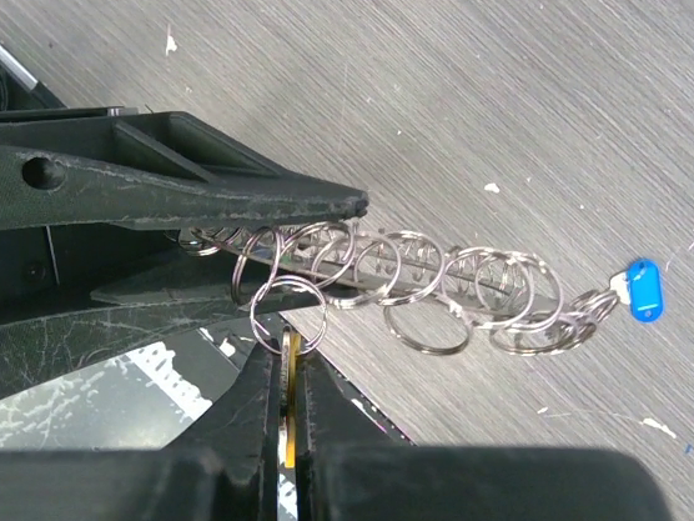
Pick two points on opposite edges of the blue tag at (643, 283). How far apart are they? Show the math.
True size ≈ 4.9 cm
Edge pixels: (641, 259), (648, 321)
Apparent size = √((648 − 641)² + (321 − 259)²) = 62 px
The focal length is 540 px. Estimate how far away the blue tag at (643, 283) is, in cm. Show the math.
Depth = focal length × true size / apparent size = 540 × 4.9 / 62 = 42.7 cm
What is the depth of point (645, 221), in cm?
40.1
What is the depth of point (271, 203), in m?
0.14
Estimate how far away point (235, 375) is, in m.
0.48
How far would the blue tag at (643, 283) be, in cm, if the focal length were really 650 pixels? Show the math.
Depth = focal length × true size / apparent size = 650 × 4.9 / 62 = 51.4 cm
